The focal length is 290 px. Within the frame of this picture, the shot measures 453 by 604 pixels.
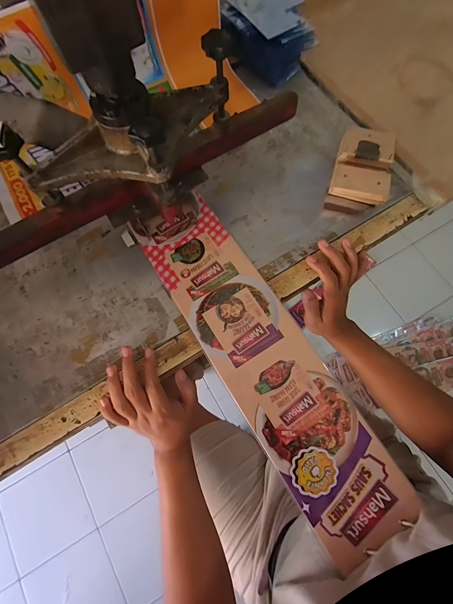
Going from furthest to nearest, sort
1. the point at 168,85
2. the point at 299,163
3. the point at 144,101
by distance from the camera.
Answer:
the point at 168,85 → the point at 299,163 → the point at 144,101

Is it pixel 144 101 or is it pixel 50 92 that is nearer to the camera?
pixel 144 101

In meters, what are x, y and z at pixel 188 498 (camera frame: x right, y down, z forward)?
(-0.054, 0.282, 0.415)

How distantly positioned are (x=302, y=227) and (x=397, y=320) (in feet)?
3.83

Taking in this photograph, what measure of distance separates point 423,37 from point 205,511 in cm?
94.6

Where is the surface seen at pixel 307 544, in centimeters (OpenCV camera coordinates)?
(10.2, 30.7, 36.6)

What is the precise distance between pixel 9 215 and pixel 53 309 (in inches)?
7.32

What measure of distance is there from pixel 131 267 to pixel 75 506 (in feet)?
3.88

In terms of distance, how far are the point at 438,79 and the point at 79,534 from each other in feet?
5.56

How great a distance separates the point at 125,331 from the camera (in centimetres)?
40.0

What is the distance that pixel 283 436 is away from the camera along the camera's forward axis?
36.0 cm

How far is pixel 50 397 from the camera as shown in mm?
374

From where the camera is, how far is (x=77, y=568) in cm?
105.9

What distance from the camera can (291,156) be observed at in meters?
0.49

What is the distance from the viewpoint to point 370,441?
0.36 m

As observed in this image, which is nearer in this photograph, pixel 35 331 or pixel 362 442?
pixel 362 442

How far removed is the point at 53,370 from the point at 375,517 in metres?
0.44

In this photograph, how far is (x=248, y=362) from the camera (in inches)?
15.09

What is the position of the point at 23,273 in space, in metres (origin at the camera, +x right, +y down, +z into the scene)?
(-0.303, -0.043, 0.433)

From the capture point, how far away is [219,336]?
391 millimetres

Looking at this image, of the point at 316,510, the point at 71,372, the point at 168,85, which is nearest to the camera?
the point at 316,510

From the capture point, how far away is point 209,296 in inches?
16.17
